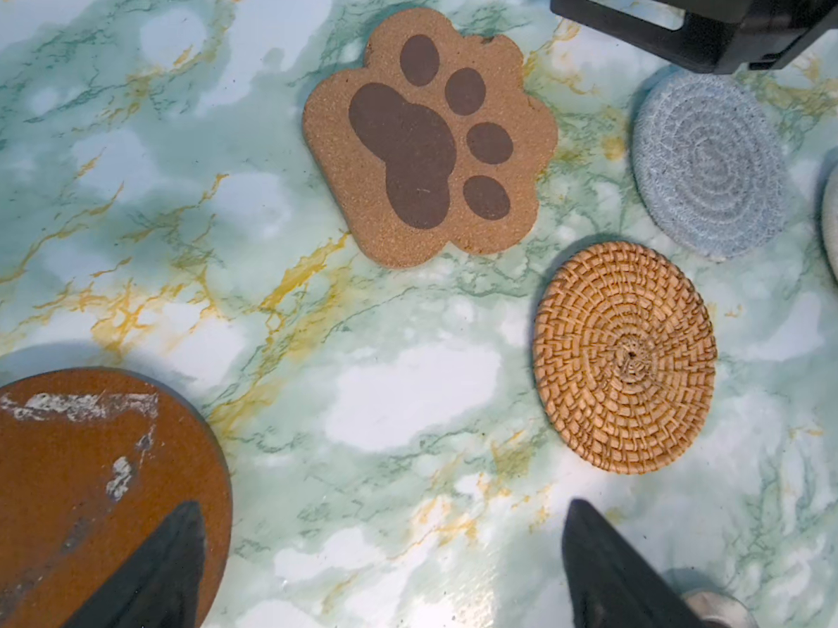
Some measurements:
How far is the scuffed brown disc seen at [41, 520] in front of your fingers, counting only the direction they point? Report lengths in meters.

0.047

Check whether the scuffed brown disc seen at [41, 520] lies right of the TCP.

no

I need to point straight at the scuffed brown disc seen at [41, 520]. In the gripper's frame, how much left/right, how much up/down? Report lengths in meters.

0.116 to the left, then 0.062 down

